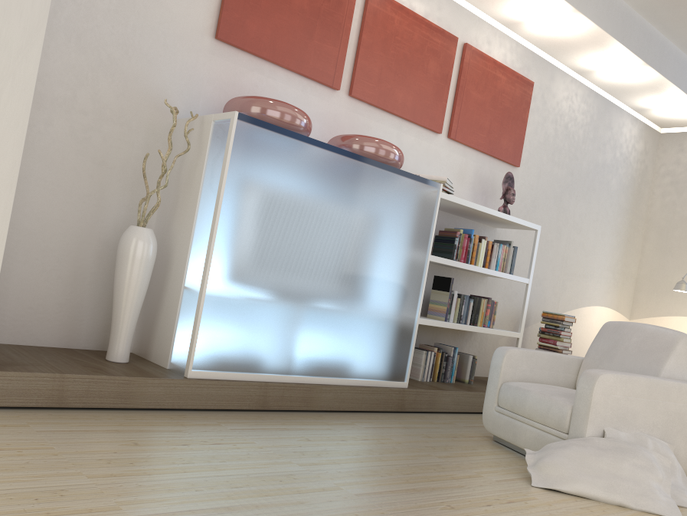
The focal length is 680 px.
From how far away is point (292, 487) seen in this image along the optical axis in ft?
8.25

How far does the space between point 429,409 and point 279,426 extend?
1.53 meters

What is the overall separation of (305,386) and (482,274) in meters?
2.60

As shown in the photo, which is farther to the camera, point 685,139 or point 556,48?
point 685,139

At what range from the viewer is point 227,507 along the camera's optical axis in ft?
7.17

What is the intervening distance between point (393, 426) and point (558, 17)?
12.1 feet

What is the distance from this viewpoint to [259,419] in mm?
3563

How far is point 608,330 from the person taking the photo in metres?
4.28

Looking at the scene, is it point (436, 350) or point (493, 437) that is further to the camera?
point (436, 350)

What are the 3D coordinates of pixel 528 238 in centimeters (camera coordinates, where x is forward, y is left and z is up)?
(650, -177, 19)

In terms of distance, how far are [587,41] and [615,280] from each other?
289 centimetres

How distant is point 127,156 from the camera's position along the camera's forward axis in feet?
12.6

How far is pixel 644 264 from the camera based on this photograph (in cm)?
796

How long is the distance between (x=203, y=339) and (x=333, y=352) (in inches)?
35.6

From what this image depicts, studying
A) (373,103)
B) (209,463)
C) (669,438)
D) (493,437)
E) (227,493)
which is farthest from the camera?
(373,103)

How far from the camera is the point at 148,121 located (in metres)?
3.91

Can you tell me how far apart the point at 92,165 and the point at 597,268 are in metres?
5.57

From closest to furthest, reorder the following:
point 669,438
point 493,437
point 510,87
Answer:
point 669,438 → point 493,437 → point 510,87

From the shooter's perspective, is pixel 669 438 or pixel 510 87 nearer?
pixel 669 438

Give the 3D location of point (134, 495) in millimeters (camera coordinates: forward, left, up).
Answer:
(2141, 664, -755)

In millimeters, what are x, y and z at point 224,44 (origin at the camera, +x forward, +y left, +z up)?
(4192, 736, 1310)

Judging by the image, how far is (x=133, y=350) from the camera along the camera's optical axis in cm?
395

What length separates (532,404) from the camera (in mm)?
3792
